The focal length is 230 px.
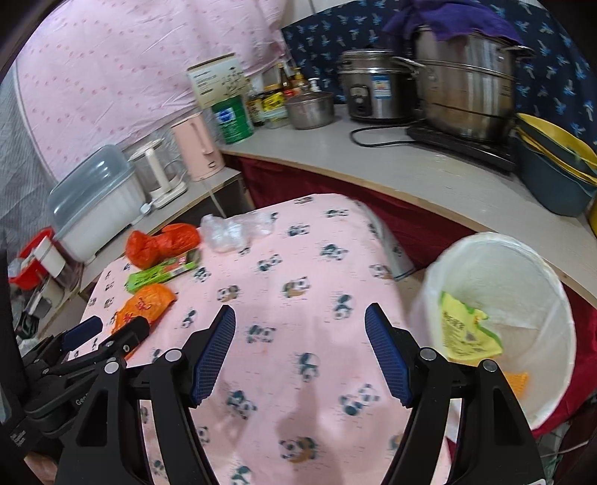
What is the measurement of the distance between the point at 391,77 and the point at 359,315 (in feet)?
2.193

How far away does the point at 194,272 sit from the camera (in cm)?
37.7

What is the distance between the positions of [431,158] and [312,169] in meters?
0.270

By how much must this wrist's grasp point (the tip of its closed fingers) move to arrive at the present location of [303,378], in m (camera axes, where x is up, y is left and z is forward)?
(-0.095, -0.003, 0.084)

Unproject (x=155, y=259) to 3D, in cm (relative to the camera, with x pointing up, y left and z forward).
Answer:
(-1.7, 28.6, 39.2)

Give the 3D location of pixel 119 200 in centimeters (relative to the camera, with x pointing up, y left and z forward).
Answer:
(17.1, 60.6, 59.0)

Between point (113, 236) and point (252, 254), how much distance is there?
2.173ft

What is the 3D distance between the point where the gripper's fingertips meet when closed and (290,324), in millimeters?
145

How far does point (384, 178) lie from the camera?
0.392m

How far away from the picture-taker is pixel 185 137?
2.196ft

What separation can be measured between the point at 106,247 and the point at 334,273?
81.7cm

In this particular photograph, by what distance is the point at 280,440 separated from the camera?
16.7 cm

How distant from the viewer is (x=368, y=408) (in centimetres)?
17.3

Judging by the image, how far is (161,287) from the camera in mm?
334

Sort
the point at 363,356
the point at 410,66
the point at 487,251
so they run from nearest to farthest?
the point at 363,356, the point at 487,251, the point at 410,66

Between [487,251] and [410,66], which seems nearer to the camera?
[487,251]

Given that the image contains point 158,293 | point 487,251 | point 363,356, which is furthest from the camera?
point 158,293

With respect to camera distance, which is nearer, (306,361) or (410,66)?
(306,361)

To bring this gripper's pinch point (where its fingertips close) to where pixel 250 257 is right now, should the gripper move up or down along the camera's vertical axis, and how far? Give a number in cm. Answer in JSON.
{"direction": "up", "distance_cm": 2.7}

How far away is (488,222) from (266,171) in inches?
28.92

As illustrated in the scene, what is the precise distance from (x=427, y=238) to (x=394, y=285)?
0.256 m

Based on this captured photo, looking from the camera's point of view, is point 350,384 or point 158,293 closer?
point 350,384

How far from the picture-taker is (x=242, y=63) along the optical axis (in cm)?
82.1

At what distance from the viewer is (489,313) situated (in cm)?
29.2

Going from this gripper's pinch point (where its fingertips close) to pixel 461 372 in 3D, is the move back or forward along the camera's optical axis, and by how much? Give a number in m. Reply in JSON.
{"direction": "back", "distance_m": 0.066}

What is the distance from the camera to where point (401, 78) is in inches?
19.81

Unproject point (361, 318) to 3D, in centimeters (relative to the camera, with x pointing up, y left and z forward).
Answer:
(-7.5, -6.9, 24.6)
